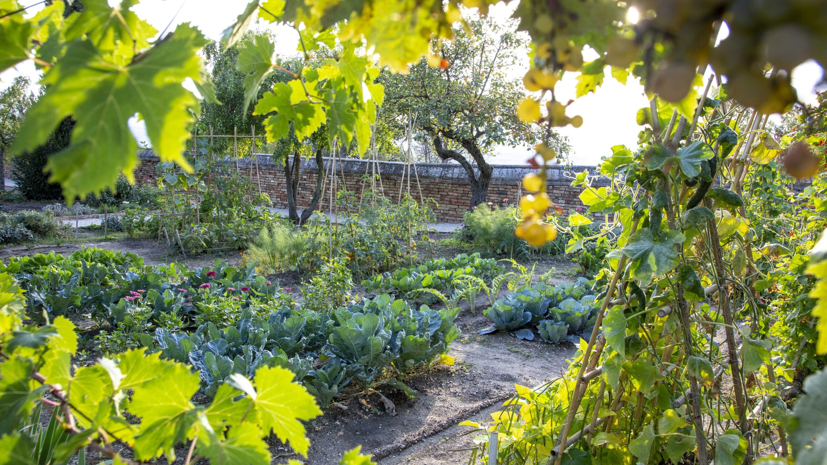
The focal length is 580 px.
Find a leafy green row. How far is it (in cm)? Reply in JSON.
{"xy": [318, 338], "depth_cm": 416.7}
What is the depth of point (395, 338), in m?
4.040
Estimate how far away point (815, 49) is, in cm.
96.9
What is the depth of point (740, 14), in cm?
97.9
